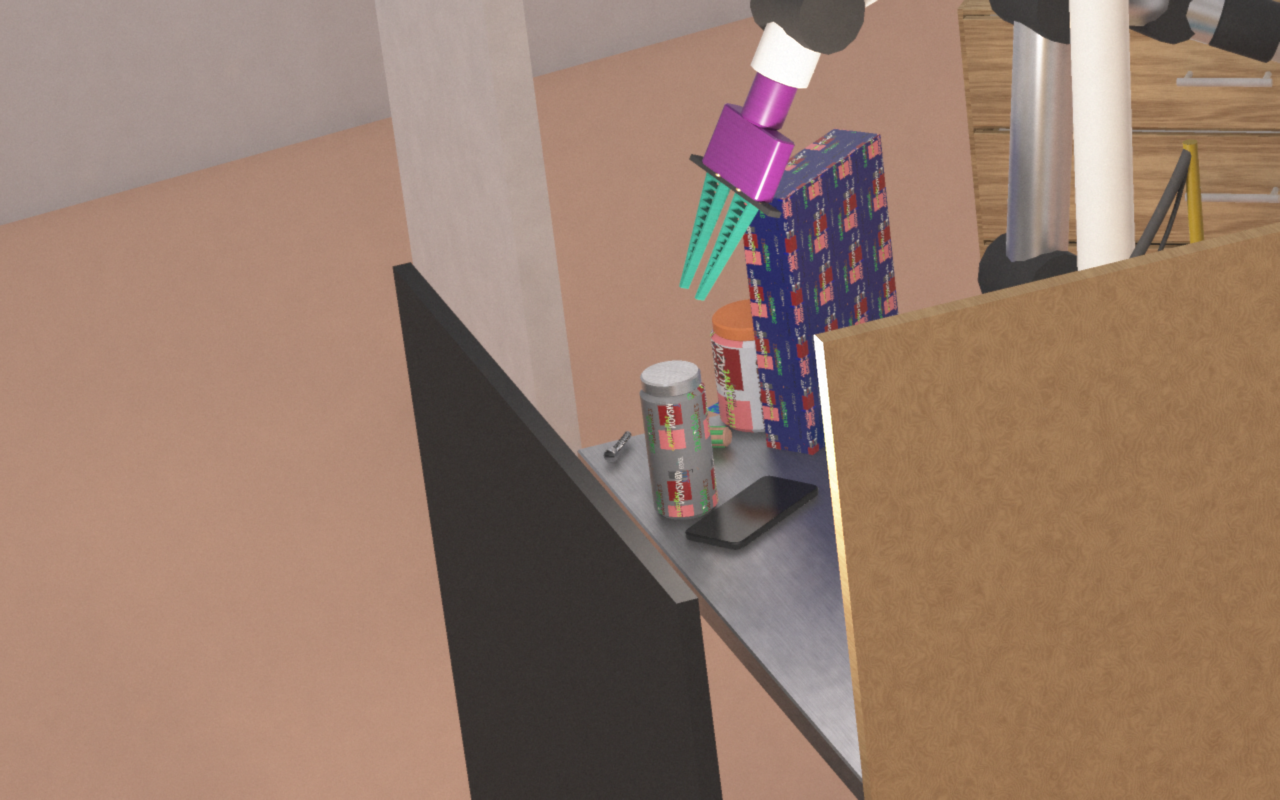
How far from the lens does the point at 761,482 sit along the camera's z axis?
4.761 m

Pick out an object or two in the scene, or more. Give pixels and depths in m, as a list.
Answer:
- jar [678, 440]: 4.678 m
- phone [751, 512]: 4.698 m

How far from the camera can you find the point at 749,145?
425.7 centimetres

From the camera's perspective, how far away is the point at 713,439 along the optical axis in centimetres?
486.2

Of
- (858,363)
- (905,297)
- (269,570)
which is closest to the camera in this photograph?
(858,363)

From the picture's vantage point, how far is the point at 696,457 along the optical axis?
4.691 m

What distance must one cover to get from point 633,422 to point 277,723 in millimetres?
979

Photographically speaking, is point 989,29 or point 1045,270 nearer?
point 1045,270

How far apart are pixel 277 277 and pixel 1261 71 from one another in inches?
86.83

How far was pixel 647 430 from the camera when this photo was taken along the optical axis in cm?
469.2

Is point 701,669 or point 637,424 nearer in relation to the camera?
point 701,669

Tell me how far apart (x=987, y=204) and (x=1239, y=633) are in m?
1.983

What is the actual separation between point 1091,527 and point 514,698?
0.822 m

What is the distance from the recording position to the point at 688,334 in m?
7.196

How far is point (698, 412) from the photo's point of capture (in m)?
4.677

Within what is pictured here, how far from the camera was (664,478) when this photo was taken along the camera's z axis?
4.700 metres

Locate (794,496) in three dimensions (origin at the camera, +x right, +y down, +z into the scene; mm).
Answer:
(157, 98, 4721)

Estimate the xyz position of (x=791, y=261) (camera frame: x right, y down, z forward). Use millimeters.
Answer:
(155, -142, 4738)
